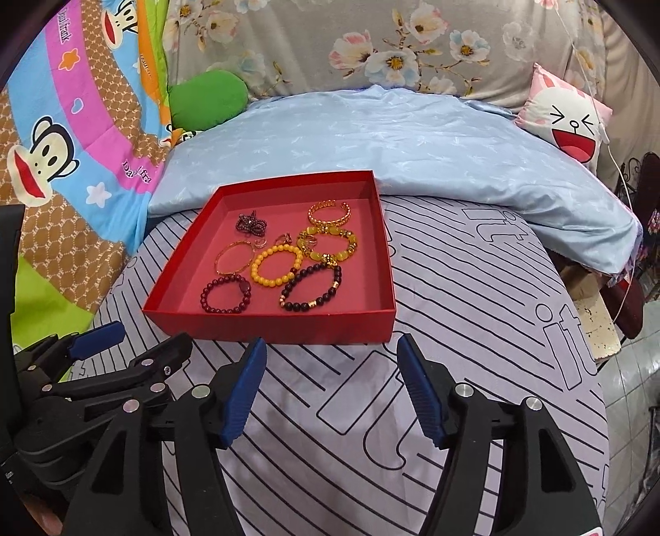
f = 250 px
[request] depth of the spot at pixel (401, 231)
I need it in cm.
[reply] 31.4 centimetres
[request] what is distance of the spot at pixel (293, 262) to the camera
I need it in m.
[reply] 0.295 metres
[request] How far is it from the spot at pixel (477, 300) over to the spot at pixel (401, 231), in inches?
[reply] 5.2 inches
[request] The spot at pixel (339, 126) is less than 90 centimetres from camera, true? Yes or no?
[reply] yes
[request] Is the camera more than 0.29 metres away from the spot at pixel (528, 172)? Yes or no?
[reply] yes
